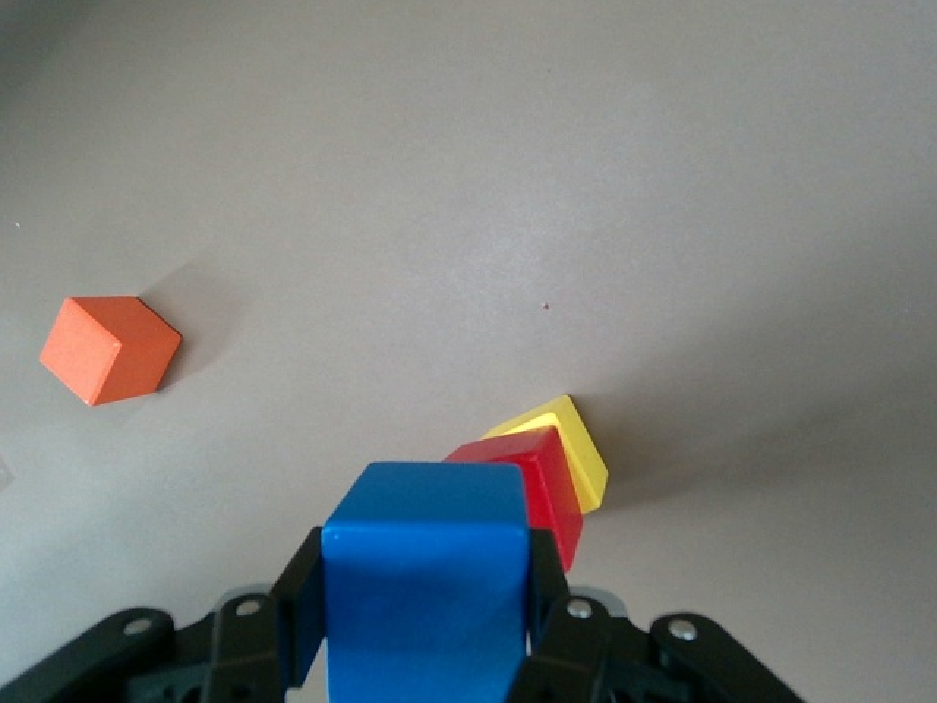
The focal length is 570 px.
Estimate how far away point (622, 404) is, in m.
0.300
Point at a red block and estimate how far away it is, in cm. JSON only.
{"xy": [535, 450], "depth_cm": 22.0}
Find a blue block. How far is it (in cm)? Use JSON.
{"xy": [425, 541], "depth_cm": 13.3}
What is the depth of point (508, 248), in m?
0.310
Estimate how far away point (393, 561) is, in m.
0.134
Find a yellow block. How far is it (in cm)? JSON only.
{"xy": [587, 467], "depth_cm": 26.8}
